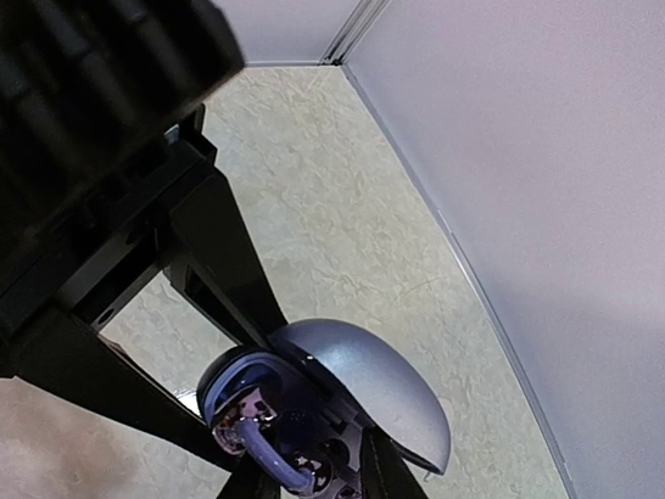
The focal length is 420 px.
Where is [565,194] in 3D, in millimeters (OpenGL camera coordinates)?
(334, 76, -527)

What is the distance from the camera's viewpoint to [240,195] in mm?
507

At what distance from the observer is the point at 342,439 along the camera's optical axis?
0.325 feet

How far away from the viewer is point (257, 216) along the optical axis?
507 millimetres

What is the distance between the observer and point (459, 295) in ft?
2.059

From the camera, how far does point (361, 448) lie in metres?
0.090

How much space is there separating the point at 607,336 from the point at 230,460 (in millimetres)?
614

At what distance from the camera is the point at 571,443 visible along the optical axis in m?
0.598

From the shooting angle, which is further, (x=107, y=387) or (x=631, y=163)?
(x=631, y=163)

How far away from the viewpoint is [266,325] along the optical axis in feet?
0.355

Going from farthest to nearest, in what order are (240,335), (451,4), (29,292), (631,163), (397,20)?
(397,20) → (451,4) → (631,163) → (240,335) → (29,292)

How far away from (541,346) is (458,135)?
0.372 m

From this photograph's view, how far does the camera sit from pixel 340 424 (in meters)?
0.099

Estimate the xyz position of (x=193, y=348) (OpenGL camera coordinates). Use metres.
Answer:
(-0.142, -0.102, -0.401)

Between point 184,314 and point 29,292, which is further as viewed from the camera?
point 184,314

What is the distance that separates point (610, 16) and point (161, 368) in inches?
26.56

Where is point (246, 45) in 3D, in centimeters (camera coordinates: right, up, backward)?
(-14.1, 33.8, -62.2)

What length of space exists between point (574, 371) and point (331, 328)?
64.7 cm

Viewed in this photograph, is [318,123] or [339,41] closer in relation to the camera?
[318,123]

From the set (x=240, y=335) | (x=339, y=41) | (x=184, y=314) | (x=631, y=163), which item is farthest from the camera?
(x=339, y=41)

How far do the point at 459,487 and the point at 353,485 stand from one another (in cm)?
49.0

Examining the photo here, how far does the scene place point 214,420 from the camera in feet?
0.299

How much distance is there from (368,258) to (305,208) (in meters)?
0.109
